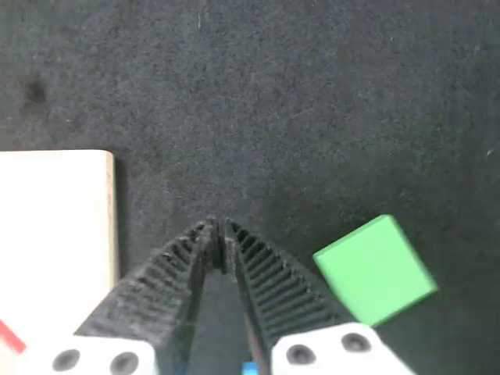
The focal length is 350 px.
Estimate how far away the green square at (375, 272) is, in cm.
13.9
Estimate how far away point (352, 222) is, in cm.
15.6
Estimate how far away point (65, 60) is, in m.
0.163
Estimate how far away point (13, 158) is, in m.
0.159
